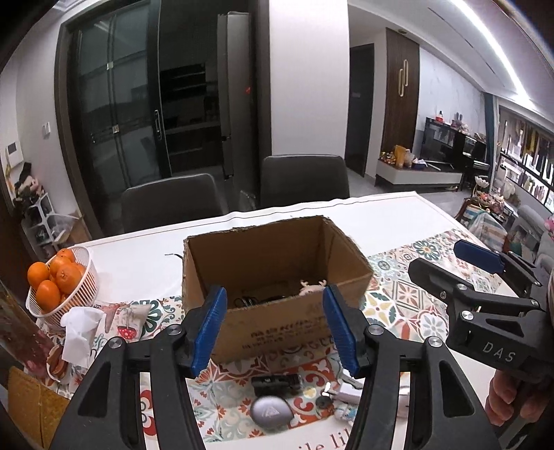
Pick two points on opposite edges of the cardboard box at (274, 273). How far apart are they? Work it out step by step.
True size ≈ 19.2 cm
Endpoints: (265, 224), (289, 347)
Size in the image = √((289 − 265)² + (347 − 224)²) = 125 px
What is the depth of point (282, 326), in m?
0.24
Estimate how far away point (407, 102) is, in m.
2.04
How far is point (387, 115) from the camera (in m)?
2.13
